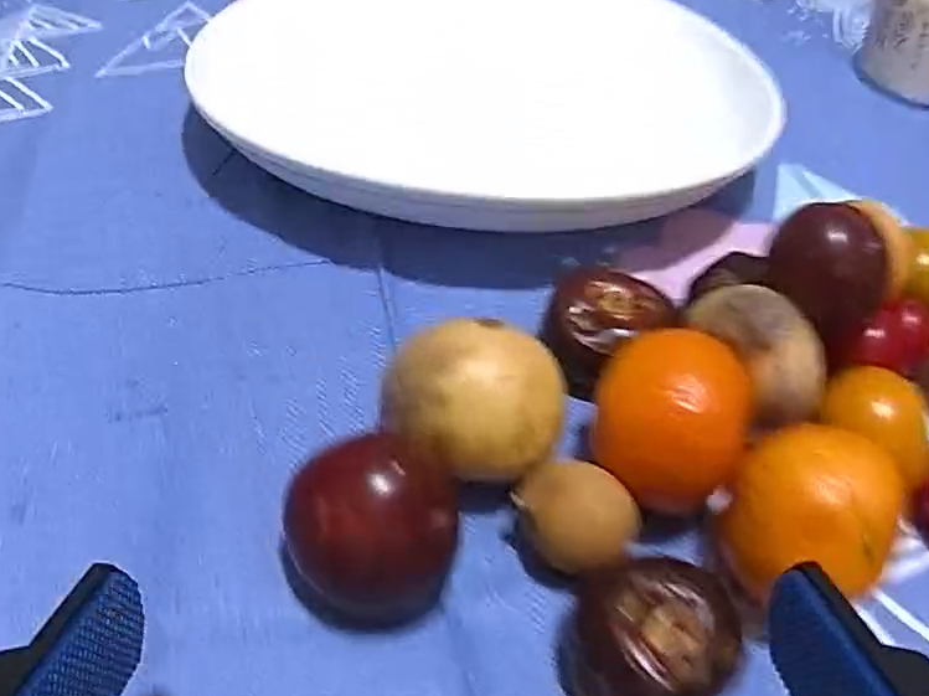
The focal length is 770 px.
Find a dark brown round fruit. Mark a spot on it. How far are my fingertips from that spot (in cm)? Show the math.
Where the fingertips would meet: pixel (452, 559), depth ≈ 13.1 cm
Dark brown round fruit: pixel (372, 514), depth ≈ 15.1 cm
Ahead = object depth − fingertip depth = 15.1 − 13.1 = 2.0 cm
Right of the fingertips ≈ -1.6 cm
Down from the fingertips ≈ -0.4 cm
Total distance = √(ahead² + right² + down²) = √(2.0² + (-1.6)² + (-0.4)²) = 2.6 cm
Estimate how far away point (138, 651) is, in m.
0.105
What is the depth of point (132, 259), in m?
0.247
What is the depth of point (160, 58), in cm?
36.1
